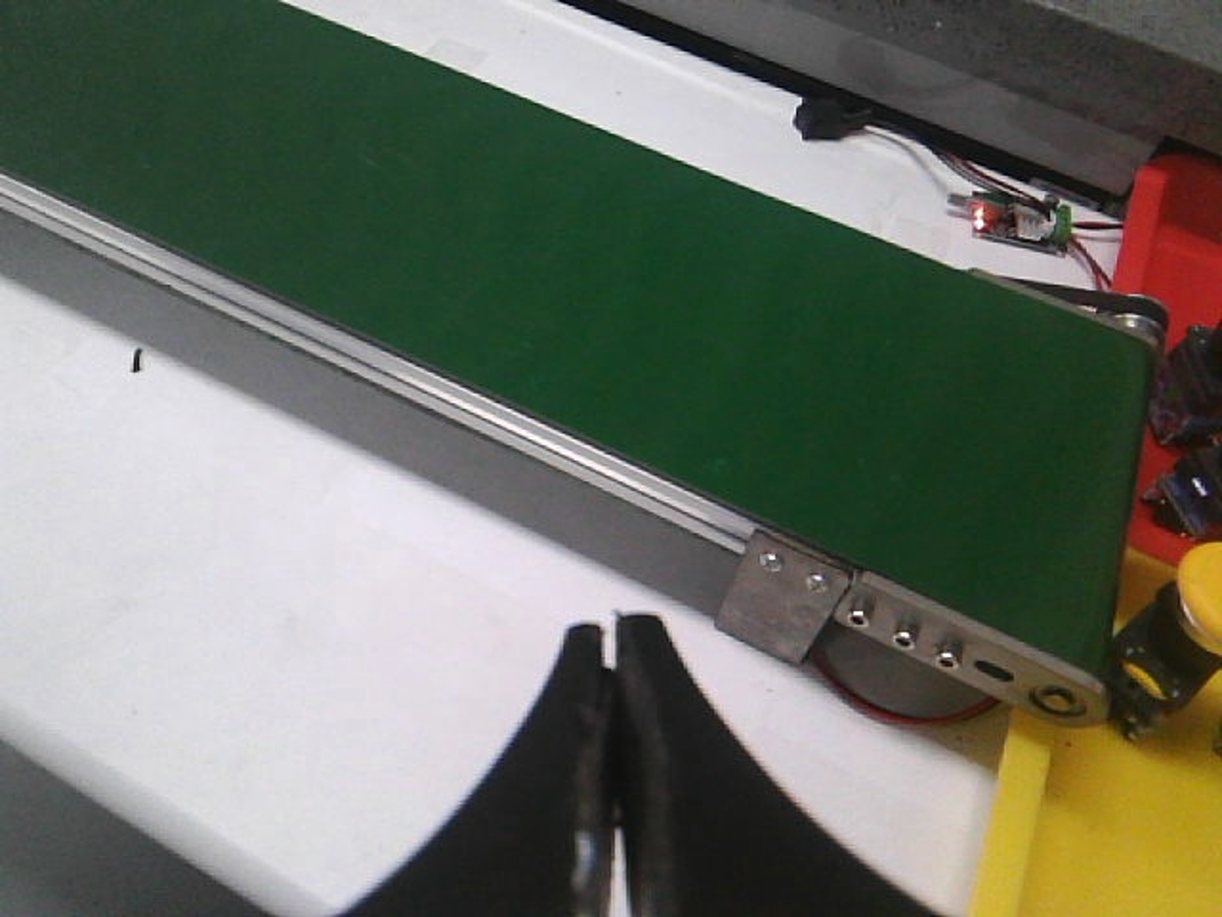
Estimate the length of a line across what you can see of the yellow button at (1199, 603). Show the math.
Physical size ≈ 2.9 cm
Edges: (1199, 547), (1199, 640)
Size in pixels = 640 - 547 = 93 px
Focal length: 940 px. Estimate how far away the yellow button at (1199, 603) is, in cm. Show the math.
Distance from the camera = focal length × physical size / size in pixels = 940 × 2.9 / 93 = 29.3 cm
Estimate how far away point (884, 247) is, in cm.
37.4
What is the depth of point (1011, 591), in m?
0.289
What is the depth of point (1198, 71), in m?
0.435
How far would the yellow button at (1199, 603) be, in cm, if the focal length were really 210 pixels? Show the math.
Distance from the camera = focal length × physical size / size in pixels = 210 × 2.9 / 93 = 6.5 cm
